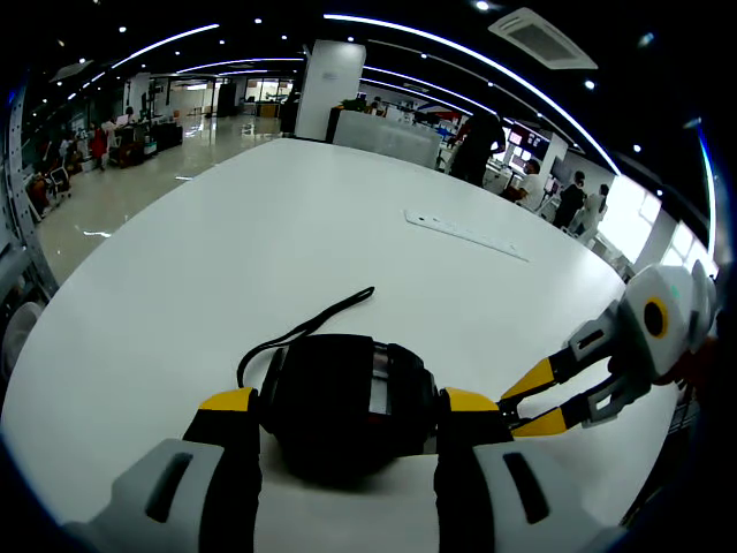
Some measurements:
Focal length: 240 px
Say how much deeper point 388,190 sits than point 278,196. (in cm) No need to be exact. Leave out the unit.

14

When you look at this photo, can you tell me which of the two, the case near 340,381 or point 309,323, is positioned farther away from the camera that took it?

point 309,323

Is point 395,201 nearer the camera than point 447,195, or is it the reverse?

point 395,201

